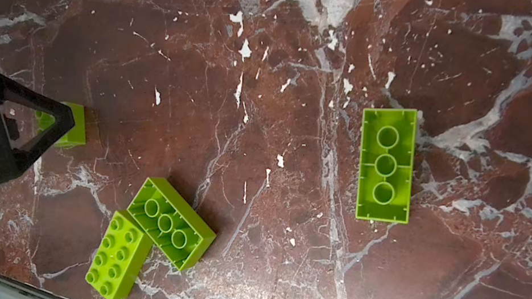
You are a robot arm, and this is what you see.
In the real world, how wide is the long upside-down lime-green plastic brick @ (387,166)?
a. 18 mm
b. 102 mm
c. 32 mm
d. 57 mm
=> c
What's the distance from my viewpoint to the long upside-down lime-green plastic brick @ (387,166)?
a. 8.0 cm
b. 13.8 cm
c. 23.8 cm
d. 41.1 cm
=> c
